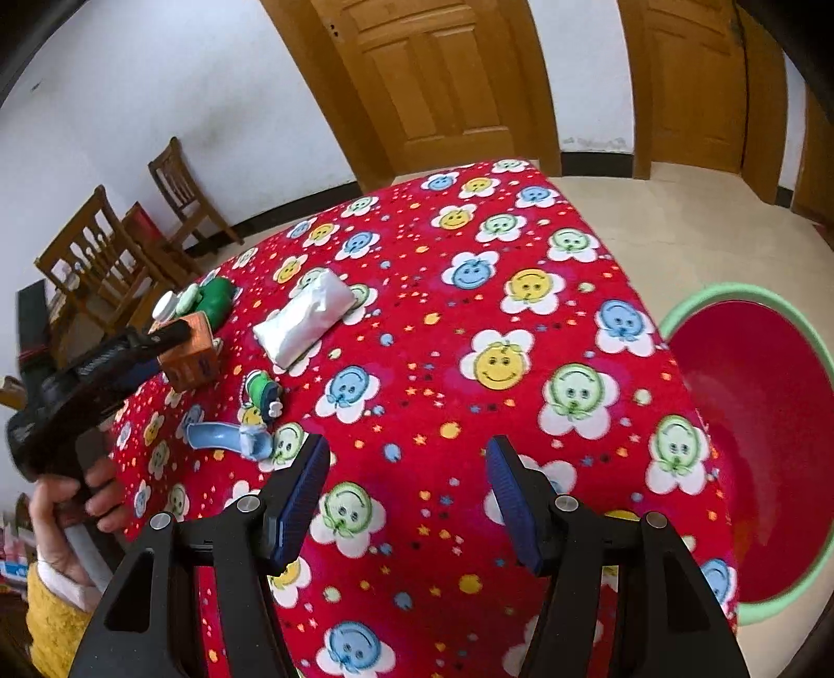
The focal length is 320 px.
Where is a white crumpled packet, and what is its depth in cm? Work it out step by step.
Pixel: (305, 318)
Endpoints: (288, 301), (322, 337)
Size in pixels = √((322 - 288)² + (337 - 301)²) = 50 px
Physical size ≈ 3.3 cm
Depth = focal length × physical size / size in pixels = 320 × 3.3 / 50 = 21.1 cm
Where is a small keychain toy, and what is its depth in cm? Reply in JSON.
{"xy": [264, 394], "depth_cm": 18.4}
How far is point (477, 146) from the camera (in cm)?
132.2
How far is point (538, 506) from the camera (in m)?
0.072
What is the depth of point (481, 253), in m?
0.211
